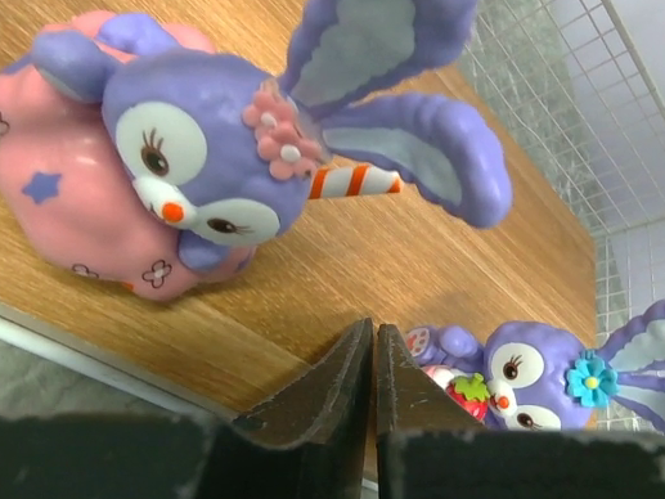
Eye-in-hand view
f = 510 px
**How far apart are the jaw tips and the purple bunny at (547, 383)?
A. 101 mm
B. 200 mm
C. 51 mm**
C

